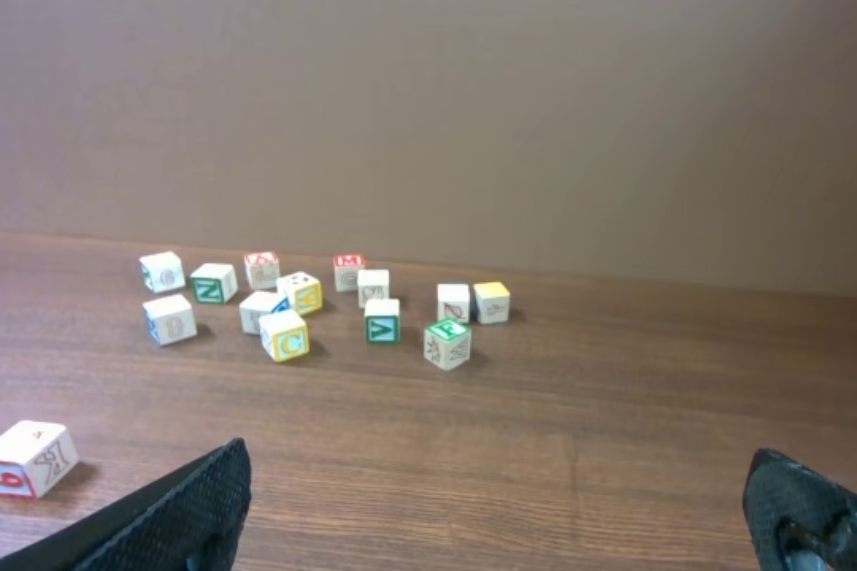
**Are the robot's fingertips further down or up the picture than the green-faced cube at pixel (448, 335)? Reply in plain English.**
In the picture, the robot's fingertips appear further down.

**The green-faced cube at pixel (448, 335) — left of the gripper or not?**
yes

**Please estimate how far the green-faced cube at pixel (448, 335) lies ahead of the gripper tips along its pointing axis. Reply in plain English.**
The fingertips would come level with the green-faced cube at pixel (448, 335) after a forward move of 305mm.

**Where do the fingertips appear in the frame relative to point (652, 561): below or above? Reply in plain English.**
In the frame, the fingertips are above point (652, 561).

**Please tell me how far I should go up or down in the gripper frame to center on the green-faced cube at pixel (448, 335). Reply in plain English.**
The gripper's vertical error to the green-faced cube at pixel (448, 335), expressed in its own frame, is 148mm down.

